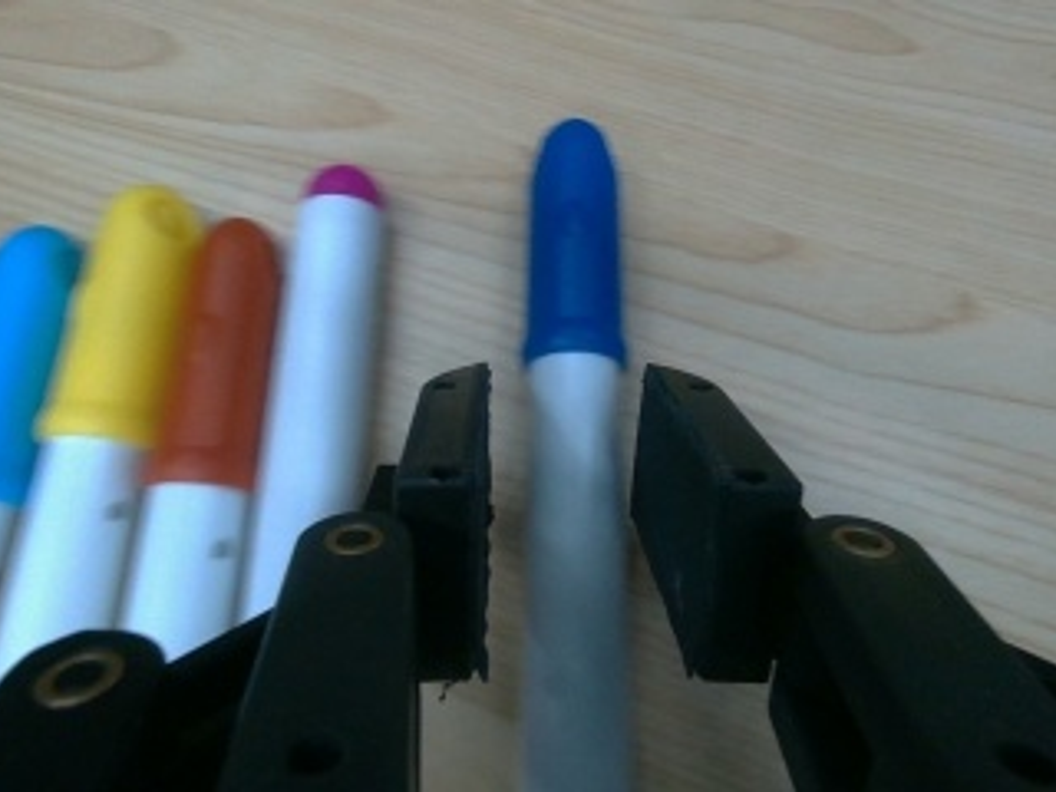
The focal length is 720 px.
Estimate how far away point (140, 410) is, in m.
0.109
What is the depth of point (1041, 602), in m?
0.110
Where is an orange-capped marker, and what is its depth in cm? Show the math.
Pixel: (199, 470)
Edge pixels: (162, 430), (256, 445)
Span in pixels = sqrt((256 - 162)^2 + (445 - 430)^2) = 95 px
Physical span ≈ 1.4 cm
Distance from the camera = focal length * physical span / span in pixels = 720 * 1.4 / 95 = 10.6 cm
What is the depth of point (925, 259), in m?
0.132
